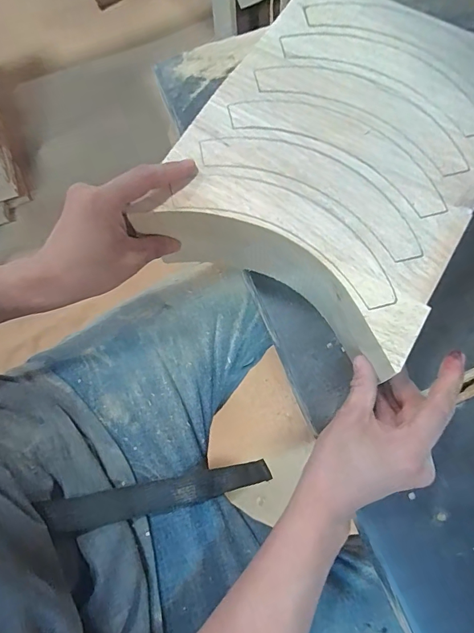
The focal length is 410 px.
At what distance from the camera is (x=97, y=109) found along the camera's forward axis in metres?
1.606

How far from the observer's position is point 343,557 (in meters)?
0.383

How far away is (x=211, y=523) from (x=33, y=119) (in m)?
1.659

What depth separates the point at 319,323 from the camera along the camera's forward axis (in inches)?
15.52

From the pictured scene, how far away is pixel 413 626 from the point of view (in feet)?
1.019

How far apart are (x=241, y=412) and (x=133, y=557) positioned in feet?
2.722

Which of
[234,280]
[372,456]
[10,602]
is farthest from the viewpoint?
[234,280]

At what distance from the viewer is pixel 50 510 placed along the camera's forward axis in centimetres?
28.9

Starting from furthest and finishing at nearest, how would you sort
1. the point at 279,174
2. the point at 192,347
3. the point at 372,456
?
the point at 192,347 > the point at 279,174 > the point at 372,456

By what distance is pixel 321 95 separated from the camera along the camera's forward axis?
1.210 ft

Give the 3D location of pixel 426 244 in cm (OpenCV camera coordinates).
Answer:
(14.9, -5.5, 31.4)

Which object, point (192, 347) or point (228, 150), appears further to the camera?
point (192, 347)

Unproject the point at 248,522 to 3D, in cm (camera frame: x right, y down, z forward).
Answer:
(1.1, 19.3, 37.3)

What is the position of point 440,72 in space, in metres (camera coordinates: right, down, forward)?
(0.184, -0.219, 0.368)

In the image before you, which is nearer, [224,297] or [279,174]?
[279,174]

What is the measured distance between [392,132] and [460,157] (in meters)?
0.060

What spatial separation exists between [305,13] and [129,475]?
0.451 metres

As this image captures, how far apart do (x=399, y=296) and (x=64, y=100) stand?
5.534 ft

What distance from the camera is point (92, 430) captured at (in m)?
0.347

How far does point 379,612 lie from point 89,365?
1.131 feet

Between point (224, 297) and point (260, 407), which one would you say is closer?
point (224, 297)

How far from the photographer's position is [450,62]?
1.210 ft

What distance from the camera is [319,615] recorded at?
1.069ft
